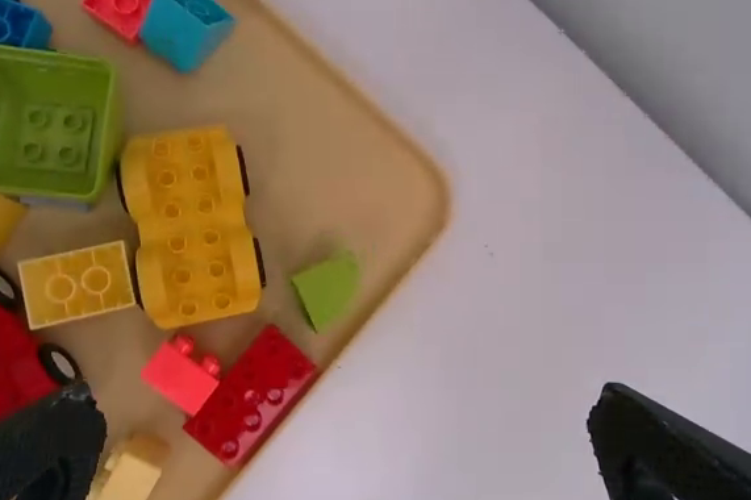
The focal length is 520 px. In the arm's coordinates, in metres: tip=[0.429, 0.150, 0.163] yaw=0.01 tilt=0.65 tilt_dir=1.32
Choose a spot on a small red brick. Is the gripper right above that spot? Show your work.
Small red brick: at (183, 373)
Going straight down, the gripper lands at: (280, 350)
Error right in the picture ≈ -0.045 m
Error up in the picture ≈ -0.010 m
Picture right, in the arm's axes = (cos(yaw), sin(yaw)) = (cos(0.01), sin(0.01)) = (1.000, 0.010)
Picture up, in the arm's axes = (-sin(yaw), cos(yaw)) = (-0.010, 1.000)
Move = error right × picture right + error up × picture up = -0.045 × (1.000, 0.010) + (-0.010) × (-0.010, 1.000) = (-0.045, -0.010) m
Target = tip + move = (0.429, 0.150) + (-0.045, -0.010) = (0.384, 0.140) m
Length of the move = √((-0.045)² + (-0.010)²) = 0.046 m
Lined up (within 0.02 m)? 0.046 ≥ 0.02, so no
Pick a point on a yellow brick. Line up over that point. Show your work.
Yellow brick: at (76, 286)
Going straight down, the gripper lands at: (280, 350)
Error right in the picture ≈ -0.097 m
Error up in the picture ≈ 0.031 m
Picture right, in the arm's axes = (cos(yaw), sin(yaw)) = (cos(0.01), sin(0.01)) = (1.000, 0.010)
Picture up, in the arm's axes = (-sin(yaw), cos(yaw)) = (-0.010, 1.000)
Move = error right × picture right + error up × picture up = -0.097 × (1.000, 0.010) + 0.031 × (-0.010, 1.000) = (-0.097, 0.030) m
Target = tip + move = (0.429, 0.150) + (-0.097, 0.030) = (0.332, 0.180) m
Length of the move = √((-0.097)² + 0.030²) = 0.102 m
Already lined up (within 0.02 m)? 0.102 ≥ 0.02, so no
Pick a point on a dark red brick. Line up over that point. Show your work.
Dark red brick: at (251, 395)
Going straight down, the gripper lands at: (280, 350)
Error right in the picture ≈ -0.013 m
Error up in the picture ≈ -0.022 m
Picture right, in the arm's axes = (cos(yaw), sin(yaw)) = (cos(0.01), sin(0.01)) = (1.000, 0.010)
Picture up, in the arm's axes = (-sin(yaw), cos(yaw)) = (-0.010, 1.000)
Move = error right × picture right + error up × picture up = -0.013 × (1.000, 0.010) + (-0.022) × (-0.010, 1.000) = (-0.013, -0.022) m
Target = tip + move = (0.429, 0.150) + (-0.013, -0.022) = (0.416, 0.128) m
Length of the move = √((-0.013)² + (-0.022)²) = 0.026 m
Already lined up (within 0.02 m)? 0.026 ≥ 0.02, so no
